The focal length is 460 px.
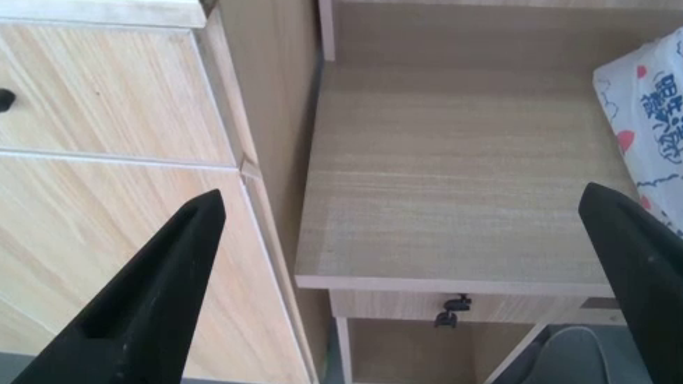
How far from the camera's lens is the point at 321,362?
926mm

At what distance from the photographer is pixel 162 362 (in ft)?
0.297

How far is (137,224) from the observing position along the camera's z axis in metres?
0.469

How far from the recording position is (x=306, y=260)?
449 millimetres

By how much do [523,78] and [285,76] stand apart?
320 mm

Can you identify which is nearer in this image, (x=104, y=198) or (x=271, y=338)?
(x=104, y=198)

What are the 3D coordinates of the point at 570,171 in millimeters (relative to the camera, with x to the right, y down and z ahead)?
(252, -23, 511)

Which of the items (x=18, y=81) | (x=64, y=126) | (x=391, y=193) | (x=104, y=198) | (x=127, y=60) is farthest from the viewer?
(x=391, y=193)

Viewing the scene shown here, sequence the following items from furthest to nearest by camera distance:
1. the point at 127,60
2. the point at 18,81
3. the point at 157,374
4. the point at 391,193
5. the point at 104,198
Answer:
the point at 391,193, the point at 104,198, the point at 18,81, the point at 127,60, the point at 157,374

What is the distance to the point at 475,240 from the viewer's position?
45.7 centimetres

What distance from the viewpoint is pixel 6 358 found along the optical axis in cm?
112.1

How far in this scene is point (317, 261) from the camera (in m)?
0.447

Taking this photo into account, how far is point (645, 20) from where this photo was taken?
0.680 meters

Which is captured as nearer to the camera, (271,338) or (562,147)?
(562,147)

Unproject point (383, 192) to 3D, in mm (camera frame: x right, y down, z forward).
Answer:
(43, 1, 495)

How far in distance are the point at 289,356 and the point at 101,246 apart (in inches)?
15.08

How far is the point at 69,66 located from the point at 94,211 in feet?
0.612

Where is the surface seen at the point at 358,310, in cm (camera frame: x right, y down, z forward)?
(1.8, 13.8, 53.3)

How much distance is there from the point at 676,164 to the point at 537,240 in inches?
5.72

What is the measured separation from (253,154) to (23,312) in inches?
23.56

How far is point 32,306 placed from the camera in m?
0.704

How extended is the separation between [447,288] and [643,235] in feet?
1.137

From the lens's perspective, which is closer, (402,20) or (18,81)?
(18,81)
